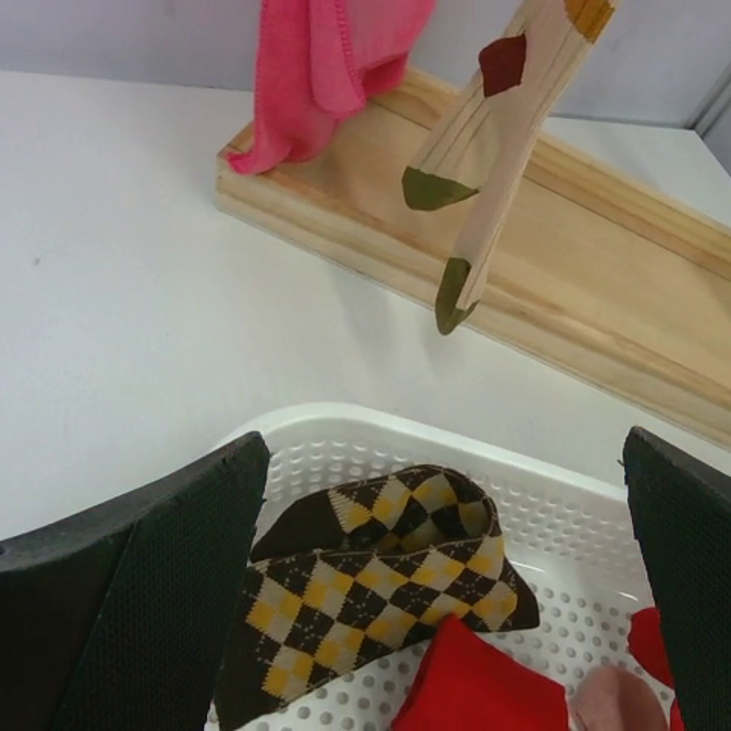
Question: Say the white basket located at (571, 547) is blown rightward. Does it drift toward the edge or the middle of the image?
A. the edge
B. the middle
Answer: A

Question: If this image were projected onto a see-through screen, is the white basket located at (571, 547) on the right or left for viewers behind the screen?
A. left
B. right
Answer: A

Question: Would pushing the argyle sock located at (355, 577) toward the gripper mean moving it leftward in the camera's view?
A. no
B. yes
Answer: A

